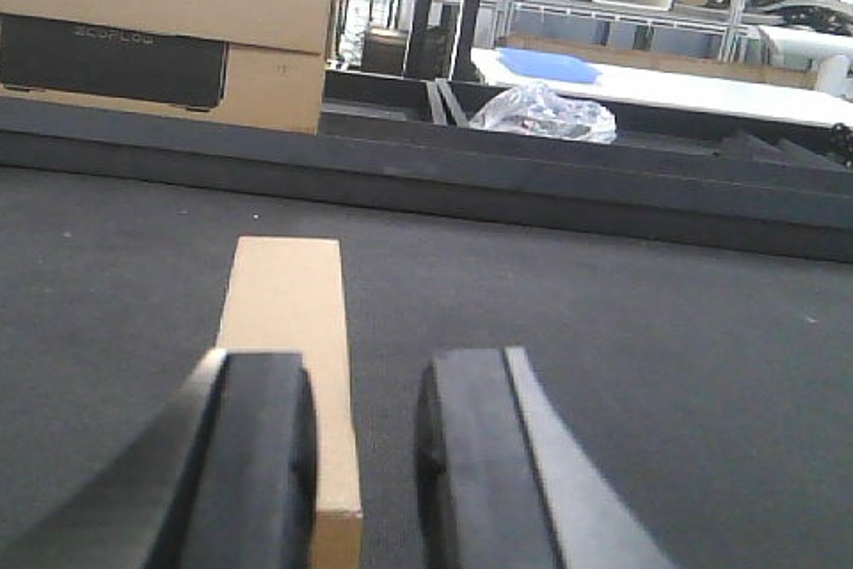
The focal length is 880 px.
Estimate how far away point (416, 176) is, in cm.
100.0
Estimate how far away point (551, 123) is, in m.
1.689
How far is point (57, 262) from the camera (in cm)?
75.3
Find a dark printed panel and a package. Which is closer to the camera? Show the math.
Dark printed panel: at (112, 63), depth: about 97.8 cm
Package: at (288, 301), depth: about 38.0 cm
Depths: 38.0 < 97.8
Closer: package
